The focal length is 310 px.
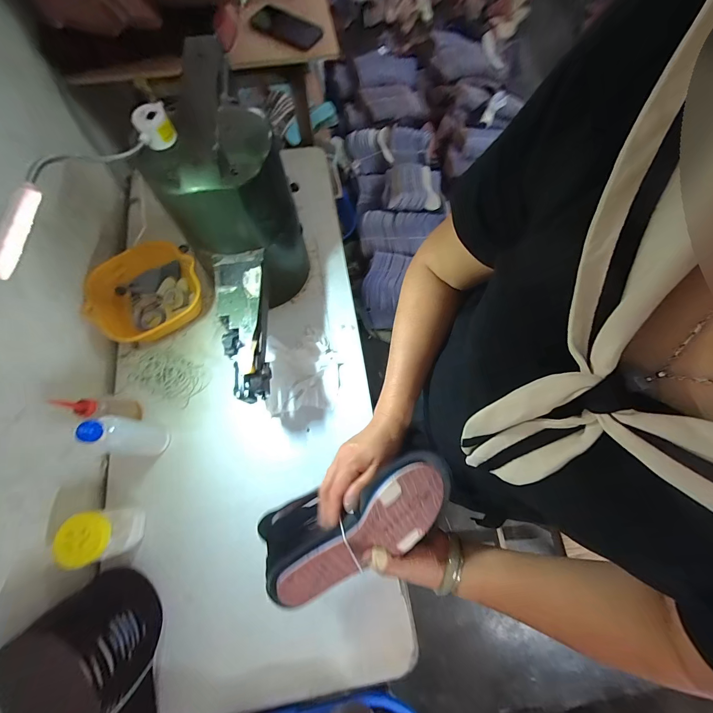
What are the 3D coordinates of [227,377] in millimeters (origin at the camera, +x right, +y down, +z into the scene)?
(-274, 45, 652)

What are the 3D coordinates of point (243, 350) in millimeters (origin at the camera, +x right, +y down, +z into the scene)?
(-175, -9, 478)

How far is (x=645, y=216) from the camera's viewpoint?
0.513 ft

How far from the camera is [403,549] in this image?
359 mm

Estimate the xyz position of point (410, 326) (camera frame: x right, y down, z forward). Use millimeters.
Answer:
(71, -39, 399)

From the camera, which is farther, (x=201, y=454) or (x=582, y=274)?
(x=201, y=454)

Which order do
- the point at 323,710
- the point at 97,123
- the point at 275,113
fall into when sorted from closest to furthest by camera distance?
the point at 323,710 → the point at 97,123 → the point at 275,113

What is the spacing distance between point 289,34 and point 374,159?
0.665 meters

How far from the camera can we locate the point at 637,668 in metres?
0.274

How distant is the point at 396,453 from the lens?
36.2 centimetres

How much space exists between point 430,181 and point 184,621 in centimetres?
165.9

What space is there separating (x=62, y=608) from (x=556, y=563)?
0.642 meters

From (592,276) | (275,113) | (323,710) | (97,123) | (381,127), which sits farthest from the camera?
(381,127)

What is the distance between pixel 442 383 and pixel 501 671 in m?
1.392

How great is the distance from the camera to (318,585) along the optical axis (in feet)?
1.170

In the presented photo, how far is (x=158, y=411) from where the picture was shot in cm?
61.9

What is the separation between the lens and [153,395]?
24.71 inches

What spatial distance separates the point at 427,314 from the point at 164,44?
80.1 cm

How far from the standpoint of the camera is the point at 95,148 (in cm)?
69.4

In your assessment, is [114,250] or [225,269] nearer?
[225,269]

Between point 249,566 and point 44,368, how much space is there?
1.607 feet

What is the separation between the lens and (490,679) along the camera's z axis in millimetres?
1105

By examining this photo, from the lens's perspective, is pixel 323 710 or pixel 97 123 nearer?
pixel 323 710
